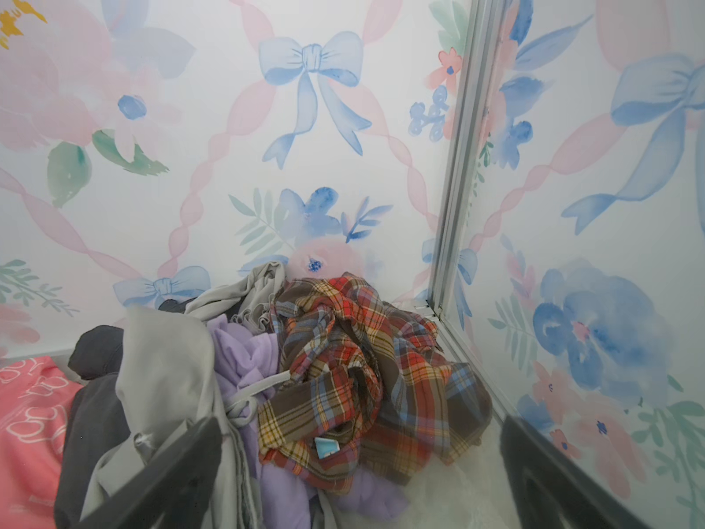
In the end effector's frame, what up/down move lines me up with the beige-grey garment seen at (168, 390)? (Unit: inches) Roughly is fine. Down by 4in.
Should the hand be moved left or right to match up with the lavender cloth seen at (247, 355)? Left.
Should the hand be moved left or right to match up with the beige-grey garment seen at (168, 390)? Left.
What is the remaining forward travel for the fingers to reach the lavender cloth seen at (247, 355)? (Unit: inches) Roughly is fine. Roughly 6in.
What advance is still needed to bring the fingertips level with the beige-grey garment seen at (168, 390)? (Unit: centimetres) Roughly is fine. Roughly 11cm.
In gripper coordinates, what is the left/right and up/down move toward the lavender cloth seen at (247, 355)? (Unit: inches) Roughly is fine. Left by 4in, then down by 5in.
